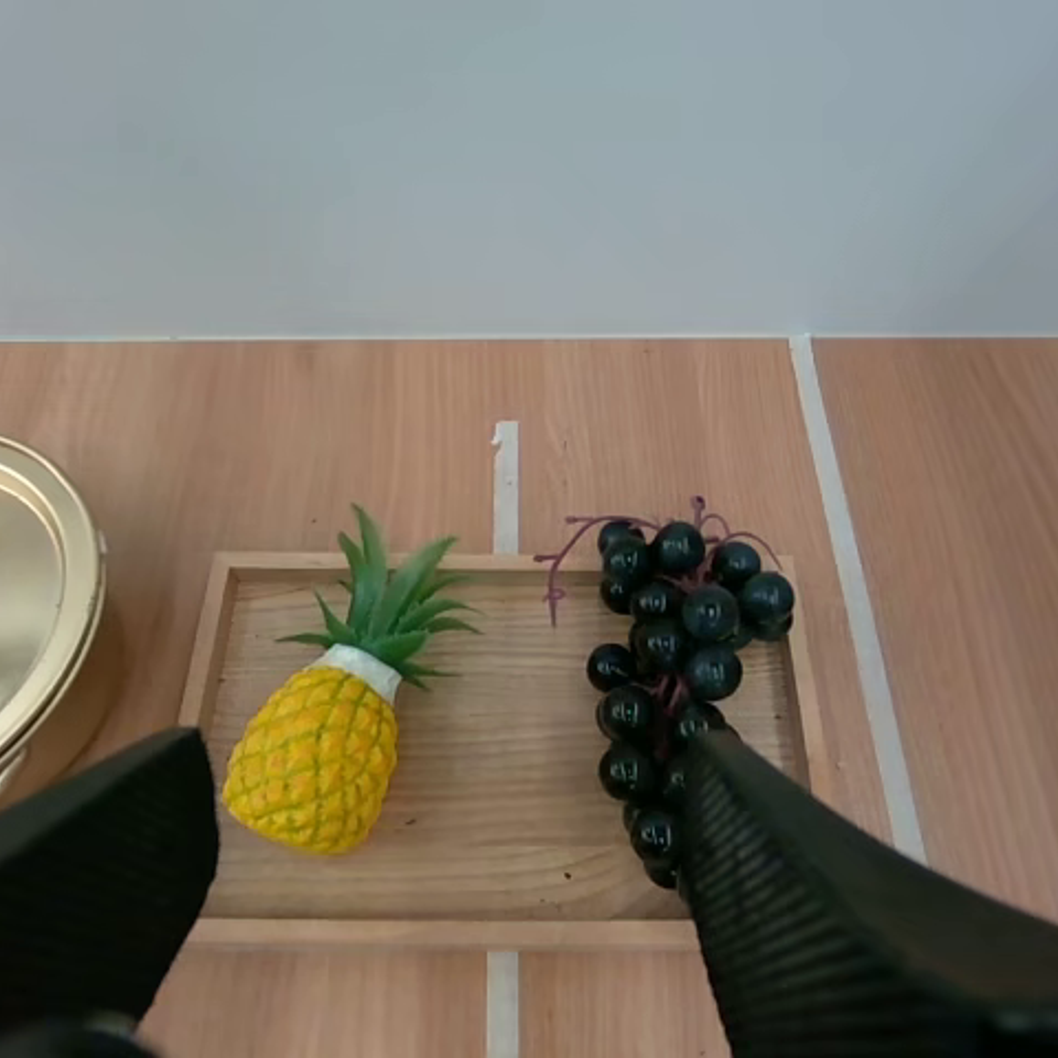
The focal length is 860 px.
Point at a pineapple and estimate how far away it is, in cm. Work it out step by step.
Pixel: (311, 765)
Edges: (276, 839), (425, 546)
Size in pixels = √((425 − 276)² + (839 − 546)²) = 329 px
Actual size ≈ 12.2 cm
Depth = focal length × actual size / size in pixels = 860 × 12.2 / 329 = 31.9 cm
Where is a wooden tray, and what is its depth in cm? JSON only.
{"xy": [499, 847], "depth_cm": 33.6}
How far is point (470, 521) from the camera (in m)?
0.42
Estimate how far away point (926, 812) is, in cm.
35.3
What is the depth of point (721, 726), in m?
0.31
